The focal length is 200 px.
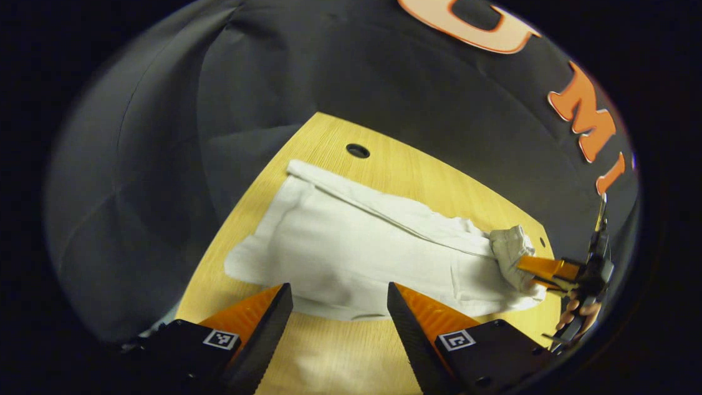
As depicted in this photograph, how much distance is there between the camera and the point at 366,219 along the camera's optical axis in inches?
11.81

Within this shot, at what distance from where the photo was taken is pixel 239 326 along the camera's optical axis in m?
0.071

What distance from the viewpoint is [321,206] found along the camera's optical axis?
0.291m

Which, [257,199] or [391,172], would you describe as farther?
[391,172]

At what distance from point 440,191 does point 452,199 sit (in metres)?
0.037

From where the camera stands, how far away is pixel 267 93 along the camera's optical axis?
0.392 meters

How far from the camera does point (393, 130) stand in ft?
1.640

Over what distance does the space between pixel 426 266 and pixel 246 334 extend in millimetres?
266

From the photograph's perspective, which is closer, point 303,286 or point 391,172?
point 303,286

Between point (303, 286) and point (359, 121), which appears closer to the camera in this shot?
point (303, 286)

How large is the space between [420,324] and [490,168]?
610 mm

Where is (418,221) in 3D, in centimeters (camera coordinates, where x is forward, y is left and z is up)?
(33.0, -11.8, -4.6)

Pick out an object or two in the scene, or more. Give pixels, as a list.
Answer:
- wooden table [340, 368]

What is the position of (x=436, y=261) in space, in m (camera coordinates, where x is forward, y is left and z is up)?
(0.281, -0.136, -0.113)

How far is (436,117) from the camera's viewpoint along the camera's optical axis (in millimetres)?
434

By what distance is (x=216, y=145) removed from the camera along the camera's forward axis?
0.396 meters

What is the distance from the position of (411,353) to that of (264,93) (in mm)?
551

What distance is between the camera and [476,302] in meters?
0.242
